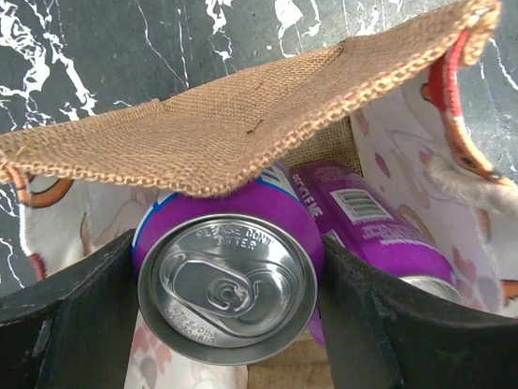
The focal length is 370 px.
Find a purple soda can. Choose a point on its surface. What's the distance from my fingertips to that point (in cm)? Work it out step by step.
Where the fingertips would meet: at (228, 240), depth: about 14.9 cm
Purple soda can: at (228, 266), depth: about 10.8 cm
Forward = object depth - fingertip depth = 10.8 - 14.9 = -4.1 cm
Right of the fingertips: about 0.0 cm
Down from the fingertips: about 0.3 cm
Distance = sqrt(forward^2 + right^2 + down^2) = sqrt((-4.1)^2 + 0.0^2 + 0.3^2) = 4.1 cm
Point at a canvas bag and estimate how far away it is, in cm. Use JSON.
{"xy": [87, 177], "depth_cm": 9.2}
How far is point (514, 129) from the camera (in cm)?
22.3
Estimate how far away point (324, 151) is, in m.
0.24
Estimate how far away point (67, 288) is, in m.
0.09
